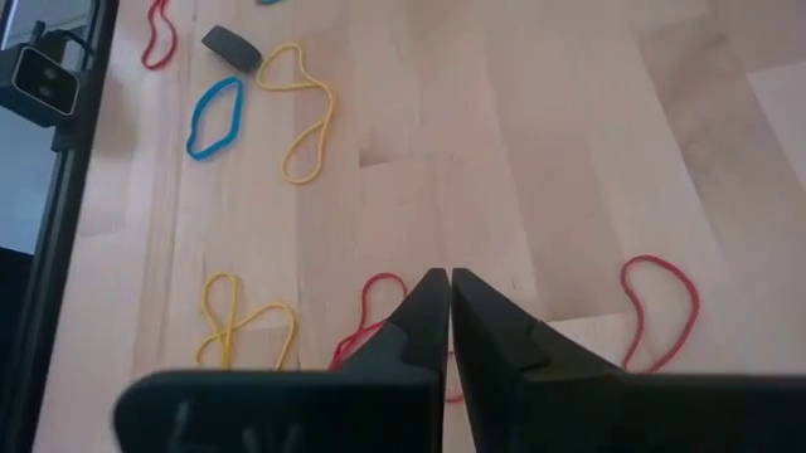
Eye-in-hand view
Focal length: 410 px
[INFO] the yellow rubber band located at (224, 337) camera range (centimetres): 25.0
